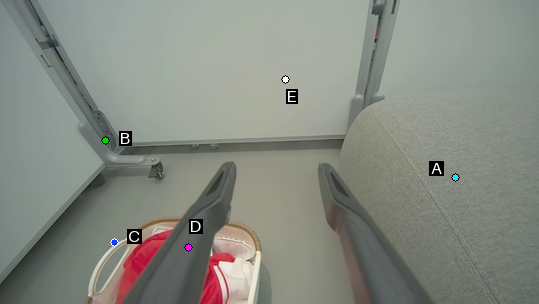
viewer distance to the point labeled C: 603 mm
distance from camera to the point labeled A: 244 mm
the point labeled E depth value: 681 mm
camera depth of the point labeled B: 807 mm
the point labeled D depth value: 65 mm
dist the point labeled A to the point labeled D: 309 mm
